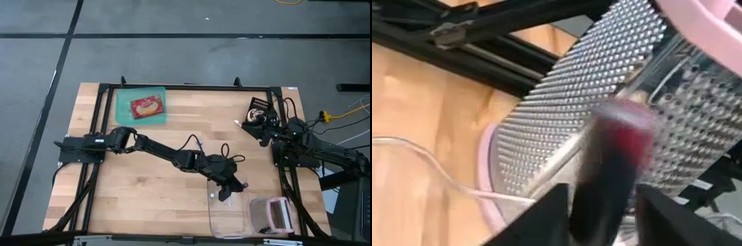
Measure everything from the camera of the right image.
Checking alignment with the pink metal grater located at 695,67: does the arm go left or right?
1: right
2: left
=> 1
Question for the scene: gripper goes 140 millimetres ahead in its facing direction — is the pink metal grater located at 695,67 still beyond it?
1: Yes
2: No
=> 2
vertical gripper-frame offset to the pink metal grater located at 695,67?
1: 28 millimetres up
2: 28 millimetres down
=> 1
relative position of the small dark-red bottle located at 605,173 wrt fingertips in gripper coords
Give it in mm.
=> 0 millimetres to the right; 14 millimetres up; 11 millimetres back
